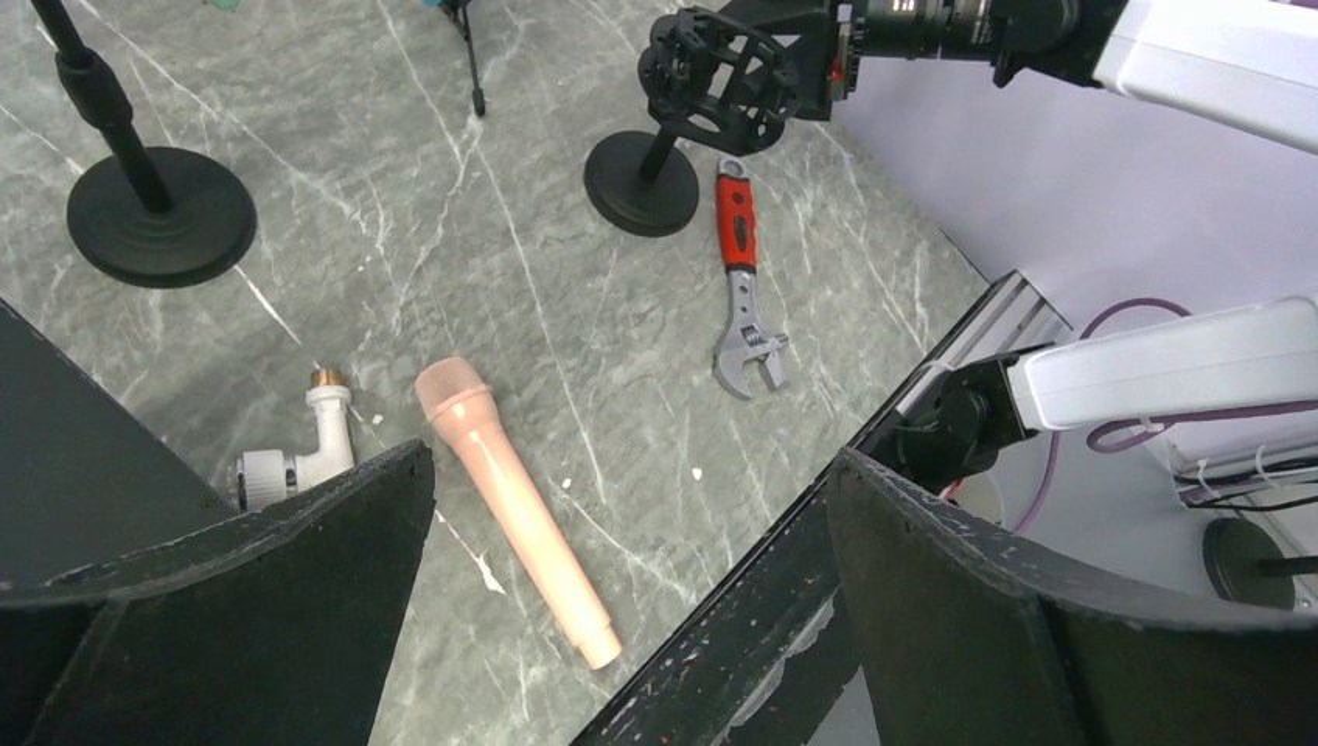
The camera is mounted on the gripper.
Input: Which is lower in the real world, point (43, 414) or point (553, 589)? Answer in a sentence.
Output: The one that's lower is point (553, 589).
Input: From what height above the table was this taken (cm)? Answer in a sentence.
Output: The lens's height over the table is 49 cm.
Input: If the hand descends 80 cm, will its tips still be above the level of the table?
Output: no
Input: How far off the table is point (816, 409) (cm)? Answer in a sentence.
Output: Relative to the table, the height of point (816, 409) is 0 cm.
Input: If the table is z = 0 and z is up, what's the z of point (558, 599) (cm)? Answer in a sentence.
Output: Point (558, 599) is 3 cm above the table.
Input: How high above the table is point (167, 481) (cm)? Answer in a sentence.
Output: Relative to the table, the height of point (167, 481) is 15 cm.
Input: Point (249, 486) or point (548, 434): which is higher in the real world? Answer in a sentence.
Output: Of point (249, 486) and point (548, 434), point (249, 486) is higher.
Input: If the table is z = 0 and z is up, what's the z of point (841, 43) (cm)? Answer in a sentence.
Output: Measured up from the table, point (841, 43) is at 22 cm.
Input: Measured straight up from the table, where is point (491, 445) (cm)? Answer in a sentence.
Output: Point (491, 445) is 4 cm above the table.
